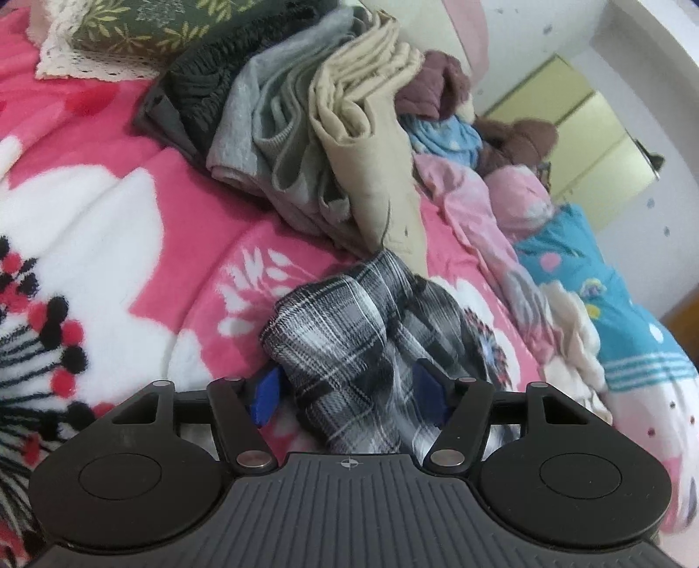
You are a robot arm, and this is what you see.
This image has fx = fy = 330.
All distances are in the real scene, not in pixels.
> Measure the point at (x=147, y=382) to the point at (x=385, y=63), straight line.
Looks like 275 millimetres.
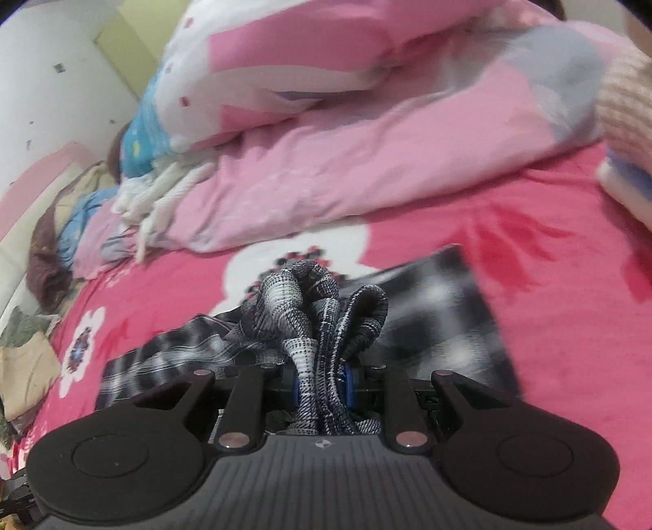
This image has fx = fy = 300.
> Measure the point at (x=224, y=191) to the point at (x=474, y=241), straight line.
Looks like 353 millimetres.
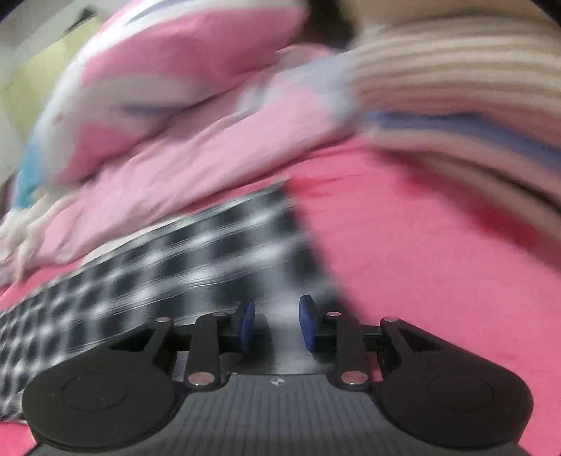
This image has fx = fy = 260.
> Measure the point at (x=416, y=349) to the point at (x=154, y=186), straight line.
Looks like 353 millimetres.
